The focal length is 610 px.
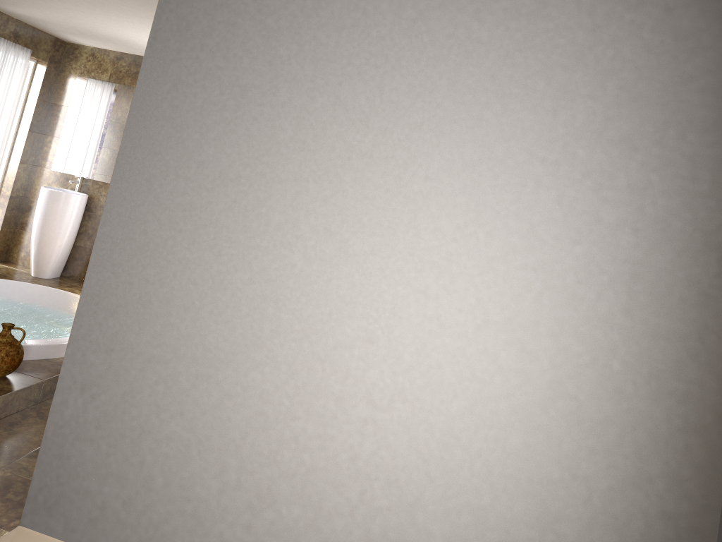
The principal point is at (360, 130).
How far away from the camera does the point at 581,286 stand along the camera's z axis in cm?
208

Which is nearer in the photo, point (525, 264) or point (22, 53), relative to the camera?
point (525, 264)

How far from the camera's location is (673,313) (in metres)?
2.02

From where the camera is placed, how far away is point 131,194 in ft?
7.86

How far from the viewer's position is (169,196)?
7.77 ft

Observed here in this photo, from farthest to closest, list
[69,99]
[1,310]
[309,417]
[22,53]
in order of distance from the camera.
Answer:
1. [69,99]
2. [22,53]
3. [1,310]
4. [309,417]

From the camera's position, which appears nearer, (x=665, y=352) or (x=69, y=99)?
(x=665, y=352)

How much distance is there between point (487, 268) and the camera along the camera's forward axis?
2.14 meters

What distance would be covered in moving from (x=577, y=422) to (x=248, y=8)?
6.26 feet

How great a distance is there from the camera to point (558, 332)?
2.07m

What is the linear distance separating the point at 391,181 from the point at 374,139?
0.55ft

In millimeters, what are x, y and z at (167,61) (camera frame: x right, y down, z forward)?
(-781, -281, 2460)

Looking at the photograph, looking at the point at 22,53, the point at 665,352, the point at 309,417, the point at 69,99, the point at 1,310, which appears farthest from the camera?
the point at 69,99

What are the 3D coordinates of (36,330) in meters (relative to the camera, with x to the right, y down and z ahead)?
(-2.29, 1.41, 4.29)

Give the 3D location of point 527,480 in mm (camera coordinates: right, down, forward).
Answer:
(551, 1155, 2015)

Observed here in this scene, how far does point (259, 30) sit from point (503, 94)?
97cm

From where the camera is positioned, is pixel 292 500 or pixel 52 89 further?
pixel 52 89

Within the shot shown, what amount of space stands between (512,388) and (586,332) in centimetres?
31

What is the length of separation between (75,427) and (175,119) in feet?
3.98

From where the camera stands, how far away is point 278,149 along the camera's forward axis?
2326 millimetres

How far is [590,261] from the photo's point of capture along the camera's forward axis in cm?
209

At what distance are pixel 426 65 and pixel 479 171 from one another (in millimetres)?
442

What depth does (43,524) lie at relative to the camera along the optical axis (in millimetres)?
2254
